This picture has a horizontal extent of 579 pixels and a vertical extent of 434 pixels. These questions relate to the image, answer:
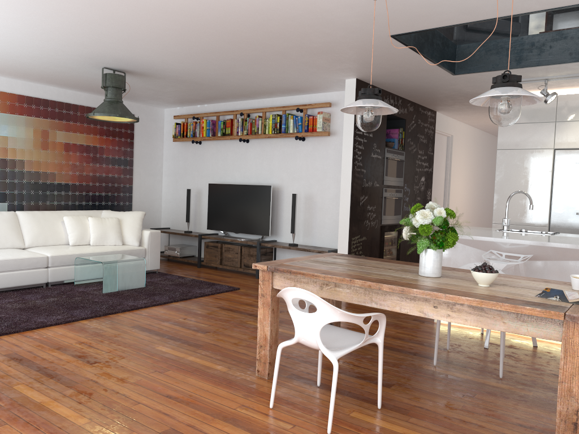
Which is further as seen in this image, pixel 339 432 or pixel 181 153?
pixel 181 153

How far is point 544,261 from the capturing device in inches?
167

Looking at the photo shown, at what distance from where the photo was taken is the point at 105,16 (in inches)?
154

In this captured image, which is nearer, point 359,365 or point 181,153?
point 359,365

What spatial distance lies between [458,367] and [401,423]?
1112 millimetres

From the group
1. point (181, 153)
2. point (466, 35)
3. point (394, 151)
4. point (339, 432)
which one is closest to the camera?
point (339, 432)

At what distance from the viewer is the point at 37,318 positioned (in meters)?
4.32

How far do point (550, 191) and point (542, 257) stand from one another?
196cm

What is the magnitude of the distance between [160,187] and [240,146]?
187 centimetres

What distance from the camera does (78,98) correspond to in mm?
7238

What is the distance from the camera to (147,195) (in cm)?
831

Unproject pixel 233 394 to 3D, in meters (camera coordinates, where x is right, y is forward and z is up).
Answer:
(-0.33, 2.94, -1.04)

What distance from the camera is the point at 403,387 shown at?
10.3 feet

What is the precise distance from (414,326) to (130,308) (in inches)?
106

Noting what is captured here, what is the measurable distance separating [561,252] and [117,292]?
4.36m

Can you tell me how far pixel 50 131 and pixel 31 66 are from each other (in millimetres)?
1331

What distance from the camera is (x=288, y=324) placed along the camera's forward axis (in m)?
4.55

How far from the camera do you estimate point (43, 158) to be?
6883mm

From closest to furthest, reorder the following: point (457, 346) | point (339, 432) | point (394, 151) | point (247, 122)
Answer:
1. point (339, 432)
2. point (457, 346)
3. point (394, 151)
4. point (247, 122)

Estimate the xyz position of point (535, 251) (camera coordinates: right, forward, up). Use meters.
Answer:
(2.08, 4.24, -0.29)

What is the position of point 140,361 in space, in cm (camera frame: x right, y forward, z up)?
(-102, 343, -99)

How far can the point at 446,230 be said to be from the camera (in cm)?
295

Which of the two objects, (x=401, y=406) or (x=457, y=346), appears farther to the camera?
(x=457, y=346)
